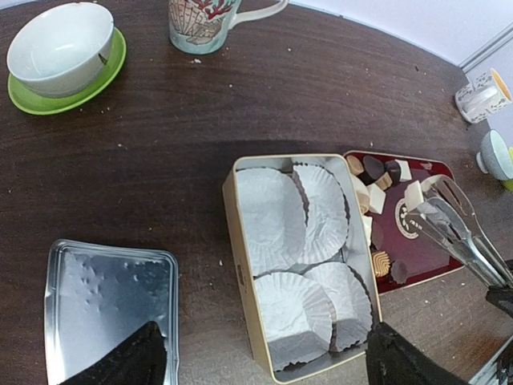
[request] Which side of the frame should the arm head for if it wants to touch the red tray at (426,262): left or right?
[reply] right
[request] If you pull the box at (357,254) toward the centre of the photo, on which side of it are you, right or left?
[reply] left
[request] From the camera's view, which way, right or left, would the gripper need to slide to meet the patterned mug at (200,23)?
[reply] left
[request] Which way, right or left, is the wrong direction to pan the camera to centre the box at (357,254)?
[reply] left
